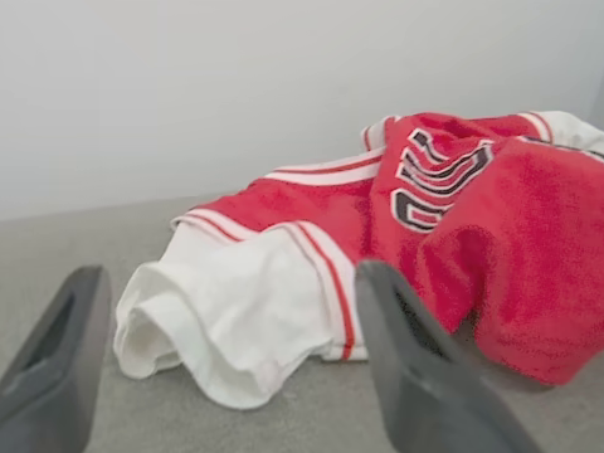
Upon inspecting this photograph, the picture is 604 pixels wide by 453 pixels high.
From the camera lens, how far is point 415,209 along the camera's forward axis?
0.322m

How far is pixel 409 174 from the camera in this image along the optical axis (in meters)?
0.346

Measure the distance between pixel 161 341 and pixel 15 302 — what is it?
84mm

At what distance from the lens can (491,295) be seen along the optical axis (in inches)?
10.11

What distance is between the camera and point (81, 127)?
468 millimetres

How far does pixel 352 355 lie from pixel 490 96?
483 millimetres

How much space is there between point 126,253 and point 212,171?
233 millimetres

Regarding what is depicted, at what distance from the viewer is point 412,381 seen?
0.273 ft

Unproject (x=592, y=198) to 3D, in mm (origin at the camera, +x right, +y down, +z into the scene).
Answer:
(114, -11, 261)

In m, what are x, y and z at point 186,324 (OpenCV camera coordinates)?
(-0.042, 0.035, 0.224)

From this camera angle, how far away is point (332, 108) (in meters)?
0.578

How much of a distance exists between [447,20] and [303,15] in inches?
6.06

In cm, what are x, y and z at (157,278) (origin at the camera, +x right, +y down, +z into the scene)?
(-5.4, 1.9, 22.7)

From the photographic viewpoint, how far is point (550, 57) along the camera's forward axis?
0.680 metres

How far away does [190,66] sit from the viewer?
487mm

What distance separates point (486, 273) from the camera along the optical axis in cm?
26.1

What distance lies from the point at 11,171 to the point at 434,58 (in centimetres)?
39.7

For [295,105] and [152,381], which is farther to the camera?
[295,105]

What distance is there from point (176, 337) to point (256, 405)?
41mm
